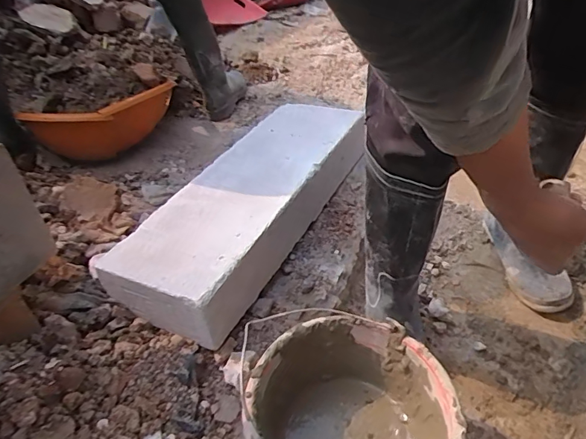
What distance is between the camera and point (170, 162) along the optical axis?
106.4 cm

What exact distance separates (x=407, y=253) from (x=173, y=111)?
0.846 metres

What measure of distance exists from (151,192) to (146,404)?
492 millimetres

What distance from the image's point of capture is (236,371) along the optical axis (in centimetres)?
60.8

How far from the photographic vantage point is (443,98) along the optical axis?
32.8 centimetres

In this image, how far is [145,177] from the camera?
40.43 inches

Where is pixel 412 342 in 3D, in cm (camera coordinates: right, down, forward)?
(15.0, 15.5, 57.3)

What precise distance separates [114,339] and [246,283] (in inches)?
7.60

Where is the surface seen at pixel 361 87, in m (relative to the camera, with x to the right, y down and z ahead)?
(0.183, -0.352, 1.215)

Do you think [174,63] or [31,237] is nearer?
[31,237]

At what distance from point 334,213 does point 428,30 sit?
0.578m

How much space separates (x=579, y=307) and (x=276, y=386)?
54.5 centimetres

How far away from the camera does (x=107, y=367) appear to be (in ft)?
1.769

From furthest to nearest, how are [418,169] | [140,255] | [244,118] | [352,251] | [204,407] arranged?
1. [244,118]
2. [352,251]
3. [140,255]
4. [204,407]
5. [418,169]

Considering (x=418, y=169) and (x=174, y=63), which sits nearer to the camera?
(x=418, y=169)

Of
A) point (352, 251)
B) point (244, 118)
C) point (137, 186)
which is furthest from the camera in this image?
point (244, 118)

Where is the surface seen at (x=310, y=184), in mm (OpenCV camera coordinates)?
(30, -60, 788)

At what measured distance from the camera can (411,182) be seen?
52.3 cm

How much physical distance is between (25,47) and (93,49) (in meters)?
0.233

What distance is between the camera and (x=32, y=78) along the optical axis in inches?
53.29

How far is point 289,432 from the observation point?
0.585 metres

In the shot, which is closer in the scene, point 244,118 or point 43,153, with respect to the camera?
point 43,153

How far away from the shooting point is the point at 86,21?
1604mm
